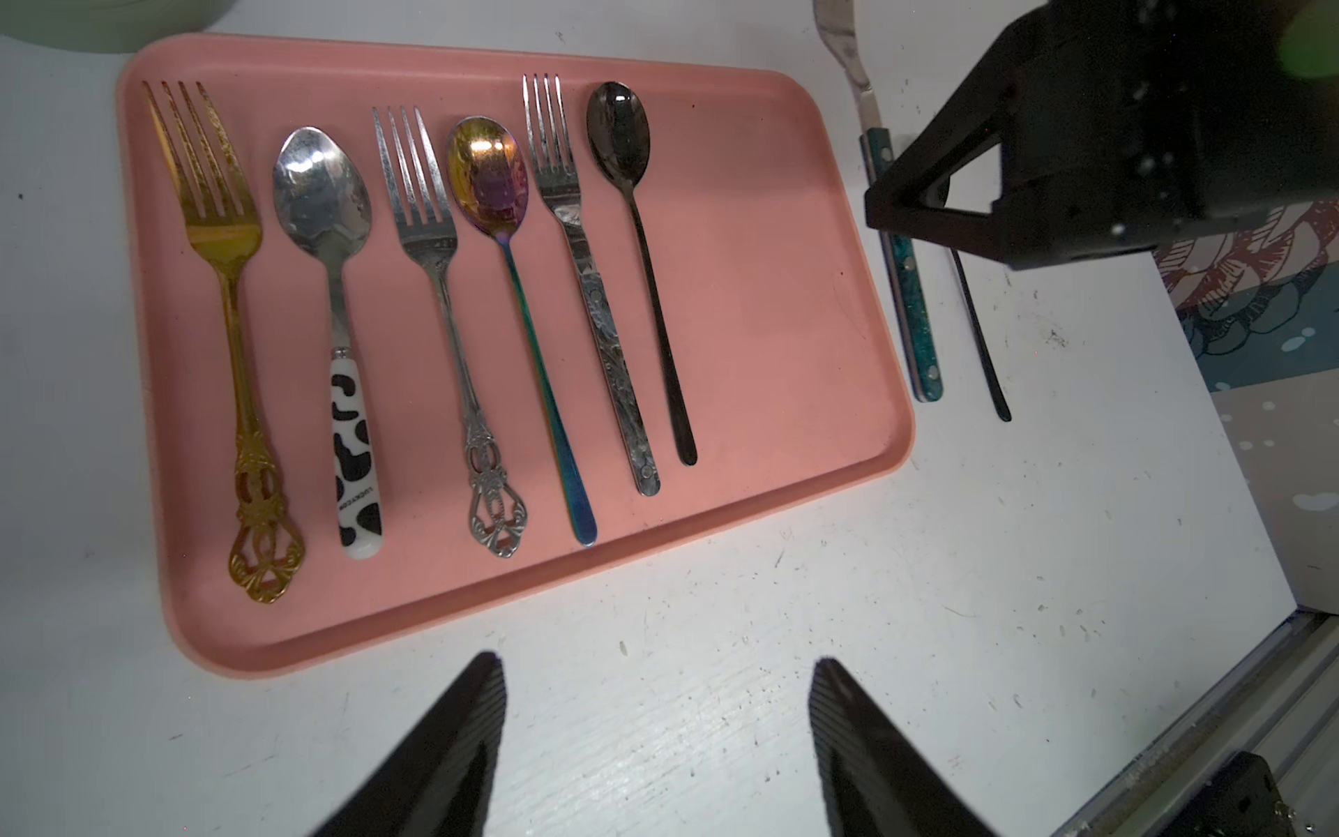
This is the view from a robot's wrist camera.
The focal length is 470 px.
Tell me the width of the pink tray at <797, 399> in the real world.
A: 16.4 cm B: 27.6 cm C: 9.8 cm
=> B
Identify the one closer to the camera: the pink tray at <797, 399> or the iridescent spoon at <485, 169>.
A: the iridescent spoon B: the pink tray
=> A
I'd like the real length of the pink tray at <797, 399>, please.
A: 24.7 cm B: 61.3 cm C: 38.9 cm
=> C
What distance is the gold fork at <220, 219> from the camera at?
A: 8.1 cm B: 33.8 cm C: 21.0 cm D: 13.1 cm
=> C
